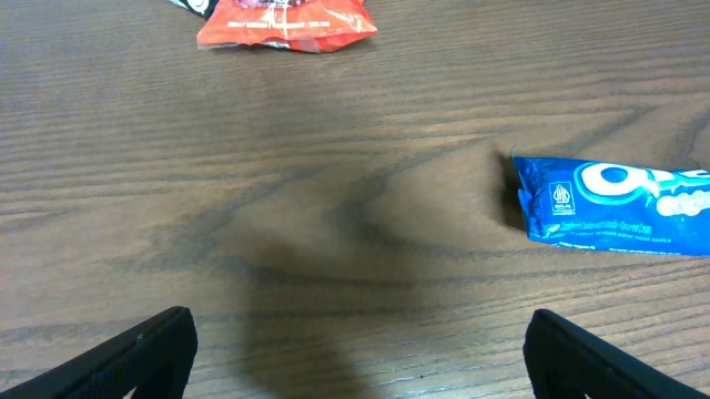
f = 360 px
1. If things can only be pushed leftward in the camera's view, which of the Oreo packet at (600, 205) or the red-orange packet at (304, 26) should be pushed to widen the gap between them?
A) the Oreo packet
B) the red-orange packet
B
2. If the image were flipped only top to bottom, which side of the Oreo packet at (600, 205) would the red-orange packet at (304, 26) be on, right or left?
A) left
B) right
A
